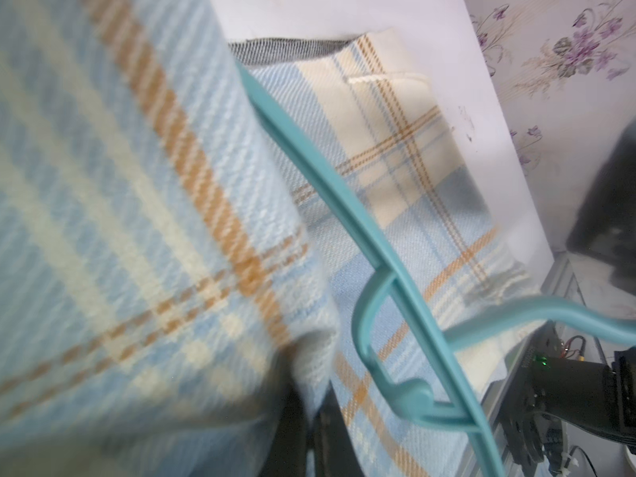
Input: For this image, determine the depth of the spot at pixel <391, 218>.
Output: 18.4 centimetres
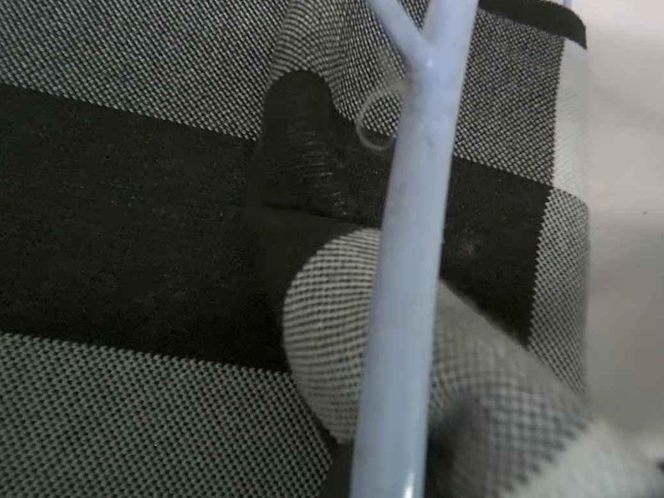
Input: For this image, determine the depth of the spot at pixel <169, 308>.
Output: 14.6 centimetres
